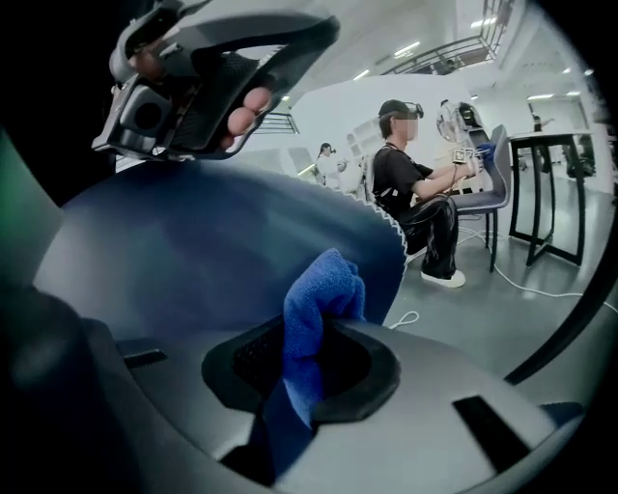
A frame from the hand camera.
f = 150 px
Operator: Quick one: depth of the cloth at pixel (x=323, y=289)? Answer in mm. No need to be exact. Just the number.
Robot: 91
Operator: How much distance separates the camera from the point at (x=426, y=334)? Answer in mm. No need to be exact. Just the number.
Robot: 511
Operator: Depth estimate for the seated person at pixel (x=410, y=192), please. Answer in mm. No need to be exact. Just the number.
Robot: 692
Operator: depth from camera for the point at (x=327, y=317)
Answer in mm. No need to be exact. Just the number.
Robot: 94
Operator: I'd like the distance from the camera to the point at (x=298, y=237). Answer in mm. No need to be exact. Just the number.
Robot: 128
